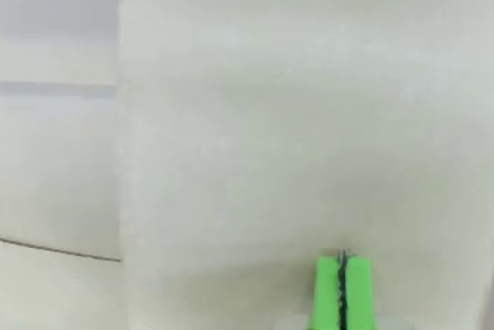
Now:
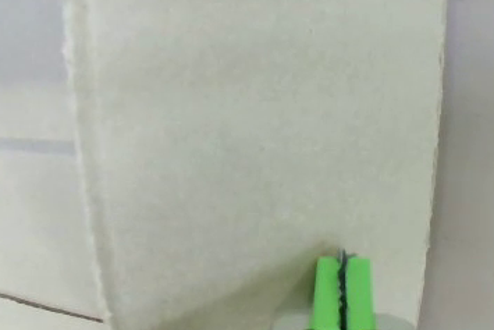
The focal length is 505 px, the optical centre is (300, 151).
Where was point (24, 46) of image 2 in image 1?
[38, 1]
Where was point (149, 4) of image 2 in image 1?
out of view
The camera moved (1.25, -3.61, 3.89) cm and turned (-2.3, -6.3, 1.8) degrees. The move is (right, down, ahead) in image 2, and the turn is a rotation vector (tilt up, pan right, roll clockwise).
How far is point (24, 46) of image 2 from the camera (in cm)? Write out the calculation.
In image 1: (38, 1)
Lens distortion: too large to triangulate
Estimated depth ≈ 20.4 cm
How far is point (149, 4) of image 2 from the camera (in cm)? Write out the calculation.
In image 1: out of view, so can't triangulate
Estimated depth ≈ 10.3 cm
